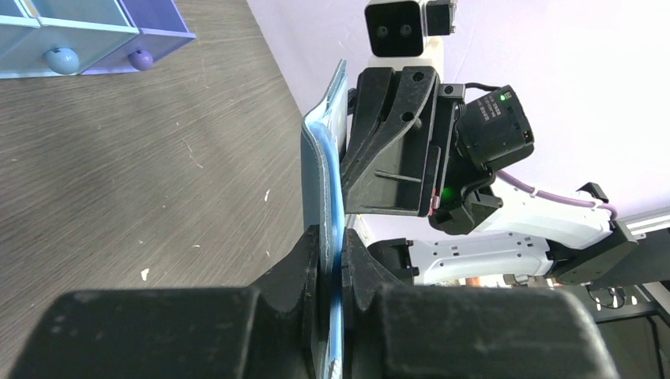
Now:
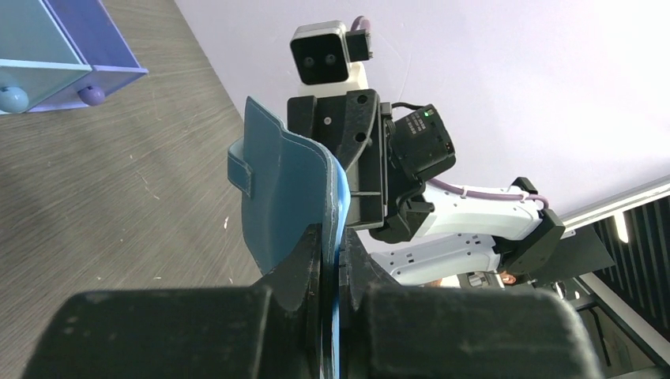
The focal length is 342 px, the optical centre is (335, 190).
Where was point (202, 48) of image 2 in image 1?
[254, 15]
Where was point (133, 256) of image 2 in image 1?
[174, 222]
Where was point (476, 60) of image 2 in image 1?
[549, 35]
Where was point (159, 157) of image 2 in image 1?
[205, 125]
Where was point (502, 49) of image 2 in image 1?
[583, 23]
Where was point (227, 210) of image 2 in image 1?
[268, 182]
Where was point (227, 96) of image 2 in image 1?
[277, 66]
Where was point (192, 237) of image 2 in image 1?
[232, 207]
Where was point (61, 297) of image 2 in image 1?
[105, 257]
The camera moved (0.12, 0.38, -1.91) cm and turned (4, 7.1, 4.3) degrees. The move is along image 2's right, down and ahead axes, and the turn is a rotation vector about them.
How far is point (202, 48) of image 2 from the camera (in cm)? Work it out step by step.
Match in image 1: (254, 15)
Lens distortion: small
Corrected for the turn = (254, 15) rotated by (-4, -7.1, -4.3) degrees = (199, 46)
Parallax in x = 199 - 202 = -3 px, too small to triangulate
Estimated depth ≈ 69.5 cm
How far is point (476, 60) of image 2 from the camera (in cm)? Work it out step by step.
Match in image 1: (549, 35)
Lens distortion: small
Corrected for the turn = (549, 35) rotated by (-4, -7.1, -4.3) degrees = (479, 59)
Parallax in x = 479 - 476 = 3 px, too small to triangulate
Estimated depth ≈ 69.7 cm
